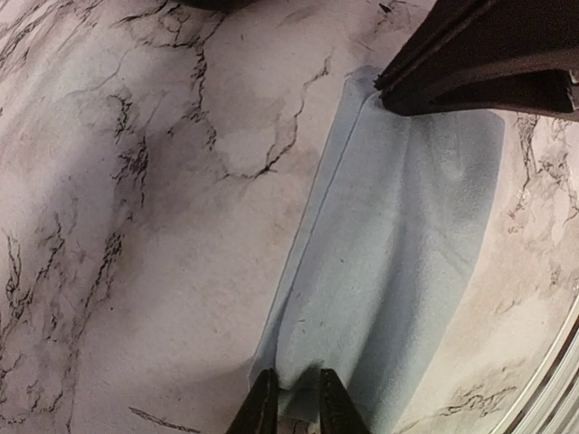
viewer distance to the light blue cloth located at (407, 236): 4 inches
the spot at pixel (68, 363) distance from viewpoint: 4 inches
viewer distance to the spot at pixel (362, 331): 4 inches
spatial distance the light blue cloth located at (407, 236) to the spot at pixel (80, 331): 5 inches
the spot at pixel (358, 158) camera range: 4 inches
the spot at pixel (80, 331) depth estimate: 4 inches
depth to the spot at pixel (380, 202): 4 inches
d(the spot at pixel (68, 363), the spot at pixel (358, 158)): 5 inches
